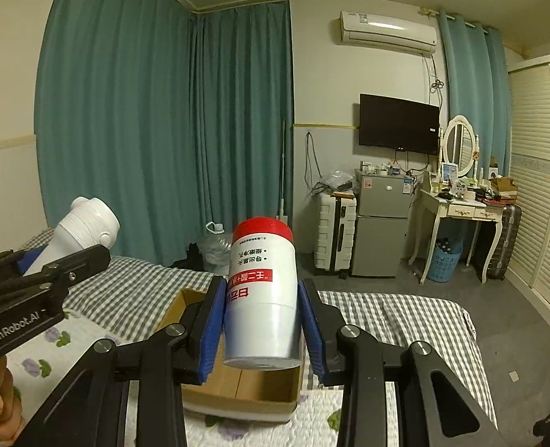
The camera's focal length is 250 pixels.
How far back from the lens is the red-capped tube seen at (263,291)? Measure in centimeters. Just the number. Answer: 10.2
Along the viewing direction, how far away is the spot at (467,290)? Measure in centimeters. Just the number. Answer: 151.7
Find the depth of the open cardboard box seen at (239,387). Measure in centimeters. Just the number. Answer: 34.5
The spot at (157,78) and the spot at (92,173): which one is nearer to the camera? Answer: spot at (92,173)
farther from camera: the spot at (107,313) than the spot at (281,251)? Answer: yep
